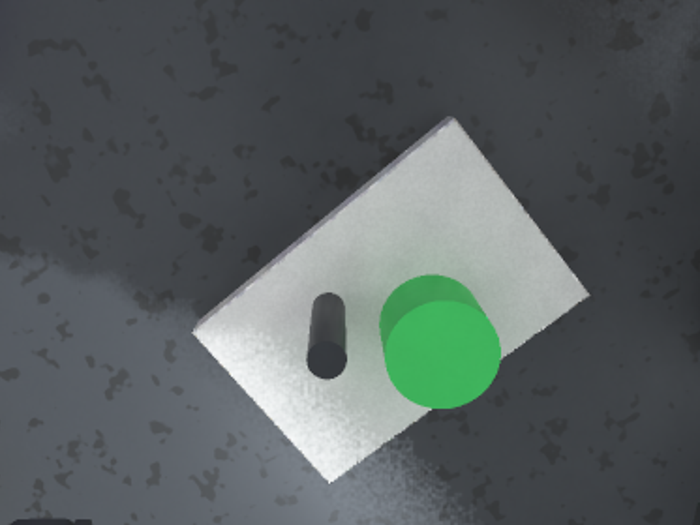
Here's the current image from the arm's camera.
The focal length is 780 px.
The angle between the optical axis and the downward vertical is 13 deg.
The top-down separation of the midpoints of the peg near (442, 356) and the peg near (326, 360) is 2 cm.
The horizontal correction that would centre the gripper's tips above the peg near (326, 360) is 2 cm.
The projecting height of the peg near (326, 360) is 3 cm.
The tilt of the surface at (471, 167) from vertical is 90 deg.
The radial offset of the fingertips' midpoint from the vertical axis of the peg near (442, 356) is 2 cm.
